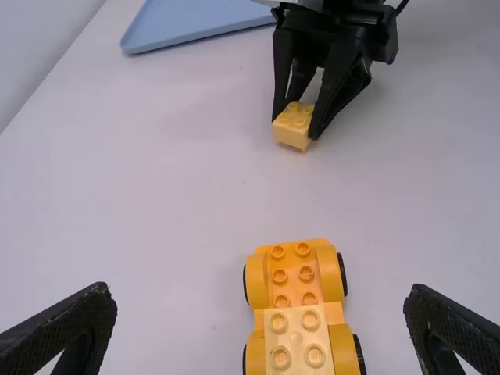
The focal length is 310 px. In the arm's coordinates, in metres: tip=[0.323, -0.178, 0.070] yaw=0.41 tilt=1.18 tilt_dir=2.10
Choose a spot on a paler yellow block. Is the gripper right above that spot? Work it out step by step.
Paler yellow block: pixel (297, 338)
Where the gripper would land: (298, 350)
Gap right in the image: about 0.000 m
Gap up in the image: about 0.004 m
Image right, in the arm's axes = (cos(yaw), sin(yaw)) = (cos(0.41), sin(0.41)) = (0.917, 0.399)
Image up, in the arm's axes = (-sin(yaw), cos(yaw)) = (-0.399, 0.917)
Move = gap right * image right + gap up * image up = 0.000 * (0.917, 0.399) + 0.004 * (-0.399, 0.917) = (-0.002, 0.004) m
Target = tip + move = (0.323, -0.178) + (-0.002, 0.004) = (0.321, -0.174) m
Length of the move = sqrt((-0.002)^2 + 0.004^2) = 0.004 m
Lined up (within 0.02 m)? 0.004 < 0.02, so yes
